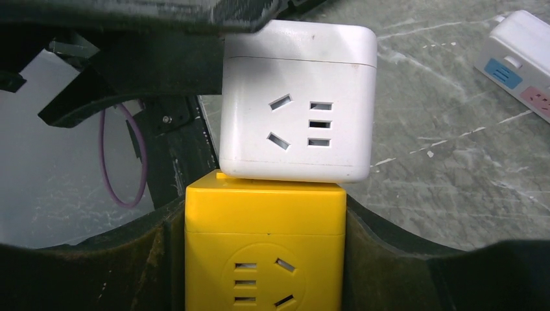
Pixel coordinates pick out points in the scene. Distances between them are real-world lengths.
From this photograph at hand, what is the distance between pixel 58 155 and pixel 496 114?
25.93 inches

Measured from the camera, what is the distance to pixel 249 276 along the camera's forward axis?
3.82 inches

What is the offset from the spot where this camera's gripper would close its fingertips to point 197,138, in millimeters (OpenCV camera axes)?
(-115, -42, 261)

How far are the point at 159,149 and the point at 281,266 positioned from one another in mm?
381

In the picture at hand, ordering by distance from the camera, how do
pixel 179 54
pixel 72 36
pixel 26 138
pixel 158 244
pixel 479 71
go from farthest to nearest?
pixel 26 138 > pixel 479 71 > pixel 72 36 > pixel 179 54 > pixel 158 244

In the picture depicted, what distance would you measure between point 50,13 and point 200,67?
0.098 metres

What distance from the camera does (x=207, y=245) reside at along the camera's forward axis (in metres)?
0.097

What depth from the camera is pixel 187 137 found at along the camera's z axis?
41.5 centimetres

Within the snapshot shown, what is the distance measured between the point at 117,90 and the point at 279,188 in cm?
11.7

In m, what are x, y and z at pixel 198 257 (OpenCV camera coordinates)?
(-0.028, 0.036, 0.097)

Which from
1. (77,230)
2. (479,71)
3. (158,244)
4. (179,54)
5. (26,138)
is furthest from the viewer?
(26,138)

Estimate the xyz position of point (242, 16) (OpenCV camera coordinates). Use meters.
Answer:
(-0.009, -0.033, 0.068)

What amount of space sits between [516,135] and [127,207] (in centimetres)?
52.4

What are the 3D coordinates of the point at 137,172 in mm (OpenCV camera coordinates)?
(-223, 29, 438)

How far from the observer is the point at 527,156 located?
0.963 feet

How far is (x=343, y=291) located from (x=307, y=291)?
0.049 ft

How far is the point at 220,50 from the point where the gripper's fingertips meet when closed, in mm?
85

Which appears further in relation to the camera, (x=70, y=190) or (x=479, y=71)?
(x=70, y=190)

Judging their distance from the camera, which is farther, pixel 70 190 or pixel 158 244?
pixel 70 190

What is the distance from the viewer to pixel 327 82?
9.8cm

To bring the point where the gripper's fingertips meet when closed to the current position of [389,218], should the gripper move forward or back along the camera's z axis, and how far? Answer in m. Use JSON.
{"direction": "forward", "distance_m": 0.183}

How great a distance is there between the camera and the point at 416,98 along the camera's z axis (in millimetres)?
327

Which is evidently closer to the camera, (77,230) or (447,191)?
(447,191)

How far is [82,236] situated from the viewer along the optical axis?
0.468 metres

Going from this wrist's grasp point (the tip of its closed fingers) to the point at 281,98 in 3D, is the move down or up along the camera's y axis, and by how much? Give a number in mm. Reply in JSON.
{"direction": "up", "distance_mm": 38}

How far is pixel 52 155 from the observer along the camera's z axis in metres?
0.498

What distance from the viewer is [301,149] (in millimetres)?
99
